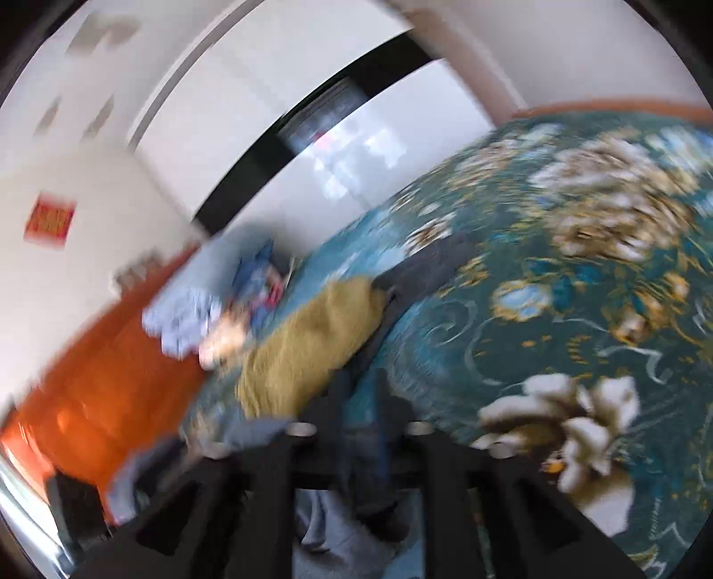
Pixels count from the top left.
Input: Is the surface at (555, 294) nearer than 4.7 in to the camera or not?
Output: No
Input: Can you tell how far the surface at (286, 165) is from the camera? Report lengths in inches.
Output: ~61.8 in
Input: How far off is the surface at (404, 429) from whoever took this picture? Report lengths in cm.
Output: ~8.1 cm
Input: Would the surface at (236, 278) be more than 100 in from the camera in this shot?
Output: No
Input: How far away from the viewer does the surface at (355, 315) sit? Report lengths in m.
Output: ~0.418 m
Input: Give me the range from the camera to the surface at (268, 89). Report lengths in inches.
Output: ~51.1 in
